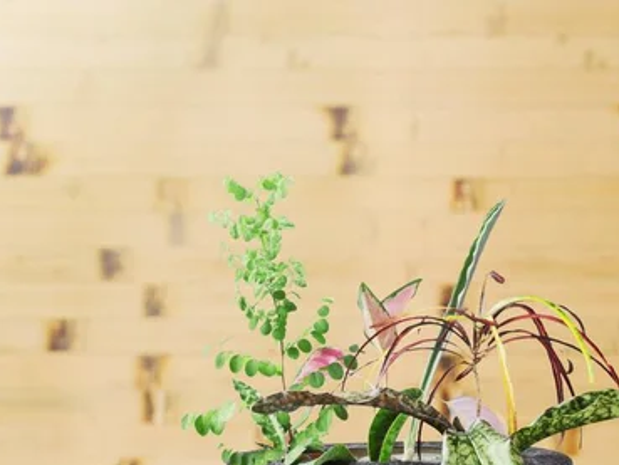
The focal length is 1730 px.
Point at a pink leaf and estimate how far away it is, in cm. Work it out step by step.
Pixel: (376, 318)
Endpoints: (359, 284), (390, 346)
Size in pixels = sqrt((390 - 359)^2 + (346 - 284)^2) = 69 px
Physical size ≈ 5.0 cm
Depth = focal length * physical size / size in pixels = 1730 * 5.0 / 69 = 125.4 cm
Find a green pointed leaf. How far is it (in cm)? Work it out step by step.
Pixel: (452, 308)
Endpoints: (405, 455), (502, 200)
Size in pixels = sqrt((502 - 405)^2 + (455 - 200)^2) = 273 px
Physical size ≈ 19.3 cm
Depth = focal length * physical size / size in pixels = 1730 * 19.3 / 273 = 122.3 cm
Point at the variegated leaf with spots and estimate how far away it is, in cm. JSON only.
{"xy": [601, 410], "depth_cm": 115.2}
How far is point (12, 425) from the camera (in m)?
1.657
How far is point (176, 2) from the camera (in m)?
1.655
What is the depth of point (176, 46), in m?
1.657
